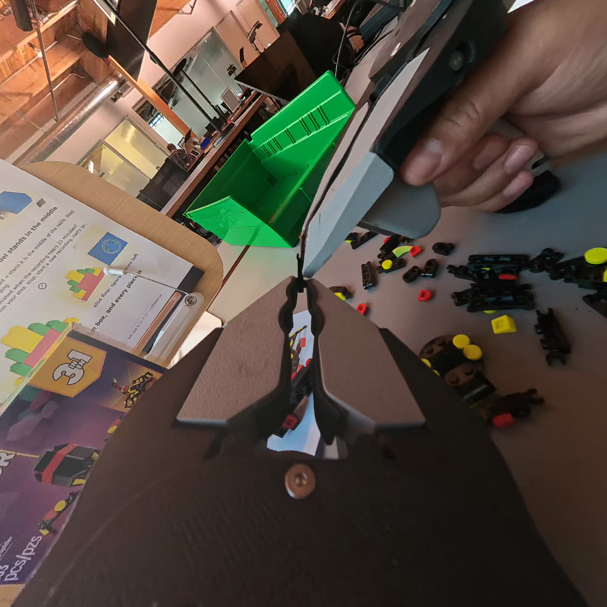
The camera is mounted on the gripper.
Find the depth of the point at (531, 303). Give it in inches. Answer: 5.1
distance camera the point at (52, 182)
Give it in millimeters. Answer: 271
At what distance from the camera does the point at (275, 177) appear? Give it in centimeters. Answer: 57.7
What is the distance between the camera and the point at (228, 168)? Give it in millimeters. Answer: 528
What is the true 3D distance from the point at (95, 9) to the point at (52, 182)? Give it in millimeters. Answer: 6670
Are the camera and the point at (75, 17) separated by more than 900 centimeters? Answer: no
